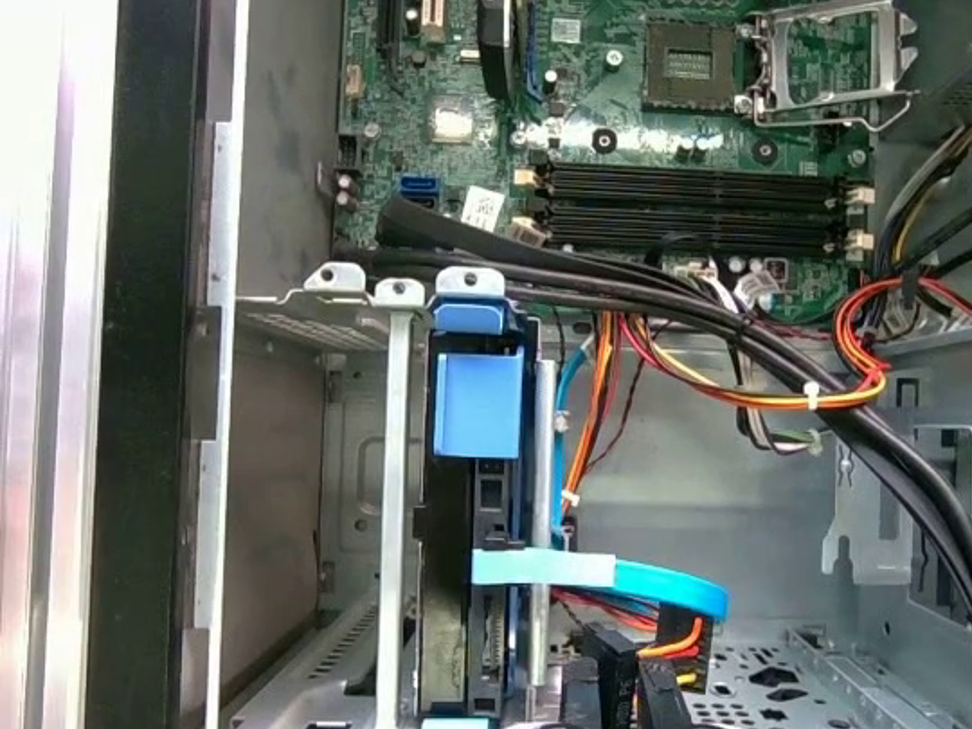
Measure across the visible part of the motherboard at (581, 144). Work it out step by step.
Real span ≈ 24.2 cm
Edge pixels: (339, 144), (868, 144)
Span in the image = 868 - 339 = 529 px
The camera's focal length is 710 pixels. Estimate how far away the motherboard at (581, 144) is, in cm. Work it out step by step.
Depth = focal length × real span / span in the image = 710 × 24.2 / 529 = 32.5 cm
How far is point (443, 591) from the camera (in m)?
0.183
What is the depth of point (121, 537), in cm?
16.0
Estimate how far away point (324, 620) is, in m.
0.320
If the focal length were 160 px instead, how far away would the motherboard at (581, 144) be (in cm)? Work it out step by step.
Depth = focal length × real span / span in the image = 160 × 24.2 / 529 = 7.3 cm
